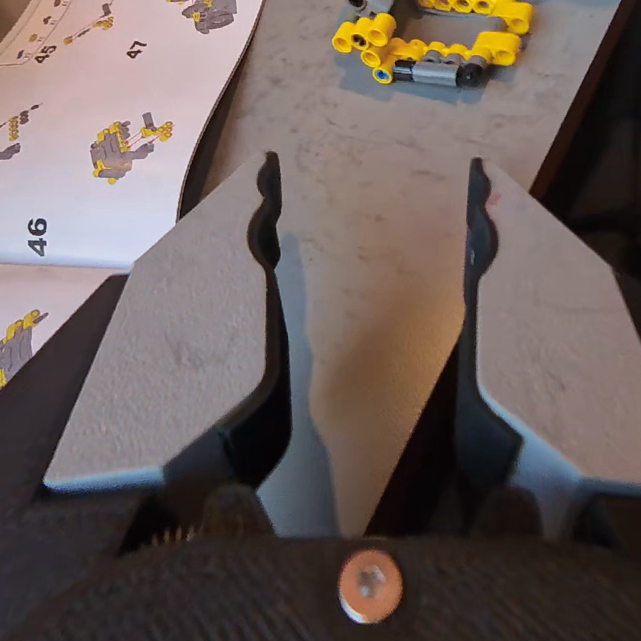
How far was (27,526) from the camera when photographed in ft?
0.22

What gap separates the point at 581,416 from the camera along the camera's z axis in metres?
0.07

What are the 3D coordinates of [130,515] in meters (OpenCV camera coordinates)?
(-0.020, 0.020, 0.067)

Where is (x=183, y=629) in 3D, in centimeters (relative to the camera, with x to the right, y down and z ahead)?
(-1.1, 2.5, 5.5)

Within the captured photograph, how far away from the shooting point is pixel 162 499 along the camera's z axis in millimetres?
70

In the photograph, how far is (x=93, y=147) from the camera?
0.629 feet

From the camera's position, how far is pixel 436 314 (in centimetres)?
15.3

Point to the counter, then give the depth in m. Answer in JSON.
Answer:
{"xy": [359, 158], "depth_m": 0.177}

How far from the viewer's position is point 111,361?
83 mm

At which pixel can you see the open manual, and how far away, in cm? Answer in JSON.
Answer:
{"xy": [68, 96], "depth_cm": 21.2}

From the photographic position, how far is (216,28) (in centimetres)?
21.5

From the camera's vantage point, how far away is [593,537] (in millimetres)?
64
